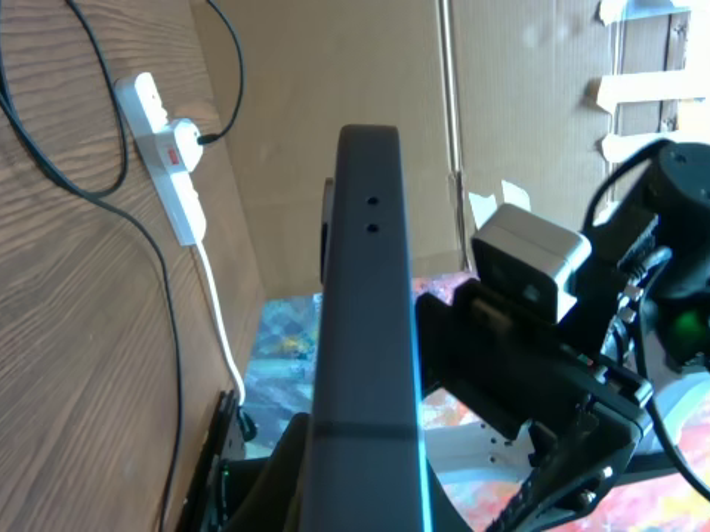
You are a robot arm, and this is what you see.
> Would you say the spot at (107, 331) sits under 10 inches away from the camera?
no
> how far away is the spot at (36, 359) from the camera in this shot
30.7 centimetres
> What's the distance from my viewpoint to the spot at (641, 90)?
92.6 centimetres
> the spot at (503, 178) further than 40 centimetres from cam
yes
